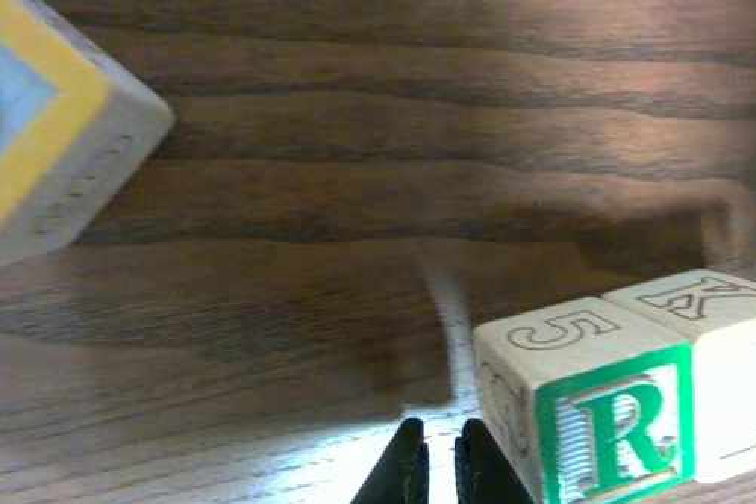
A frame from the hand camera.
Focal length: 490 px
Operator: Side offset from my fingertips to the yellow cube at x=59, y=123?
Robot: It comes to 4.0 cm left.
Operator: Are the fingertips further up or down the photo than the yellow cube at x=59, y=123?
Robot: The fingertips are further down in the photo.
